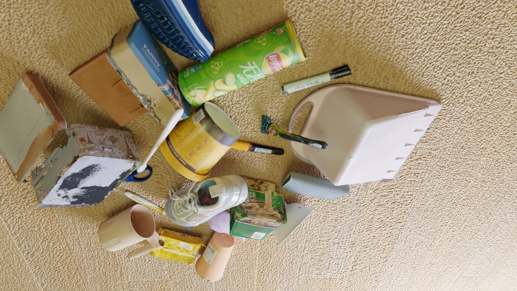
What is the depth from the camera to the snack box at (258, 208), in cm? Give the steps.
Edge pixels: (259, 179), (259, 240)
Real span across the line of sight ≈ 13.8 cm
Span in the image = 240 - 179 = 61 px
Focal length ≈ 370 px
Depth = focal length * real span / span in the image = 370 * 13.8 / 61 = 83.7 cm
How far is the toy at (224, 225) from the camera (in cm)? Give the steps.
Edge pixels: (225, 210), (243, 241)
Real span across the line of sight ≈ 8.7 cm
Span in the image = sqrt((243 - 225)^2 + (241 - 210)^2) = 36 px
Depth = focal length * real span / span in the image = 370 * 8.7 / 36 = 89.4 cm
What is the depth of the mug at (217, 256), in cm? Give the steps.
Edge pixels: (223, 233), (205, 279)
Real span across the line of sight ≈ 13.0 cm
Span in the image = sqrt((223 - 205)^2 + (279 - 233)^2) = 49 px
Depth = focal length * real span / span in the image = 370 * 13.0 / 49 = 98.2 cm
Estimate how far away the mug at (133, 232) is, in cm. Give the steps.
Edge pixels: (99, 242), (154, 218)
Real span across the line of sight ≈ 14.1 cm
Span in the image = sqrt((154 - 99)^2 + (242 - 218)^2) = 60 px
Depth = focal length * real span / span in the image = 370 * 14.1 / 60 = 87.0 cm
